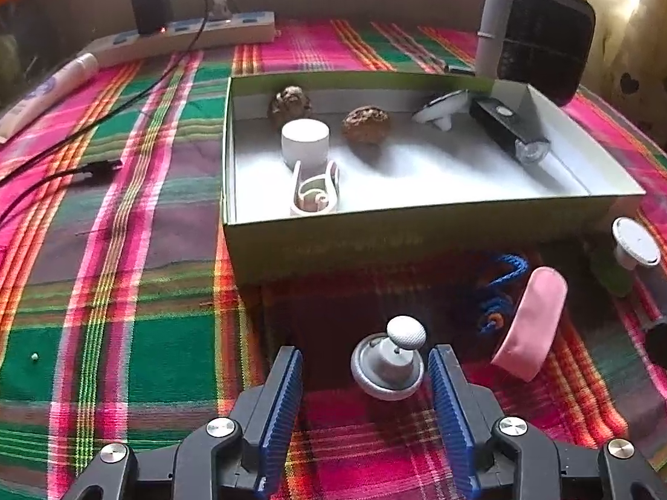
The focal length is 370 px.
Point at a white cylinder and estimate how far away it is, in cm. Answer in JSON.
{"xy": [302, 137], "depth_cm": 19.3}
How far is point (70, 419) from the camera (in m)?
0.100
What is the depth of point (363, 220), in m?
0.137
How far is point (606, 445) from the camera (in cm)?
6.4
